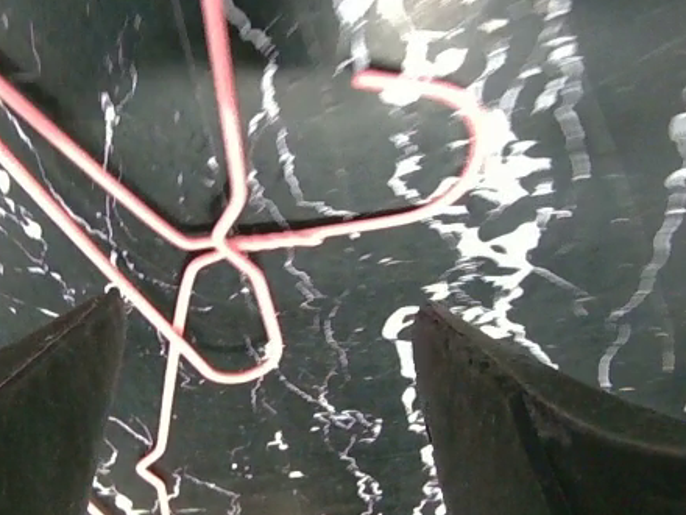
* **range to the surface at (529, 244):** 23.8 centimetres
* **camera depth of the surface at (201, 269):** 22.5 centimetres
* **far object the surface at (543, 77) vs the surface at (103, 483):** the surface at (103, 483)
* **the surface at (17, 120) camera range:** 17.4 centimetres
